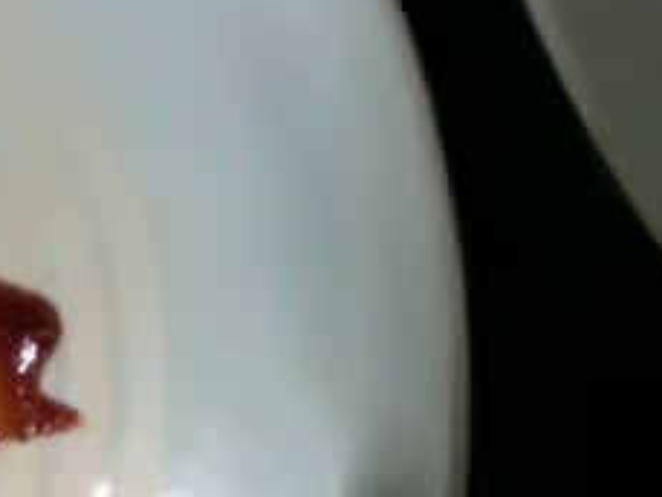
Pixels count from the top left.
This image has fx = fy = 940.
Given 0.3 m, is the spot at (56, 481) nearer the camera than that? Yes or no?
Yes

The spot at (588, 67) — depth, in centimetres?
7.1 cm

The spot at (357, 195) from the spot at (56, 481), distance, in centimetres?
4.9 cm

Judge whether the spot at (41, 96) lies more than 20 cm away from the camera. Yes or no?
No

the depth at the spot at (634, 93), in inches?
2.8 in

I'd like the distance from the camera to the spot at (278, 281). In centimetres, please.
9.9 cm

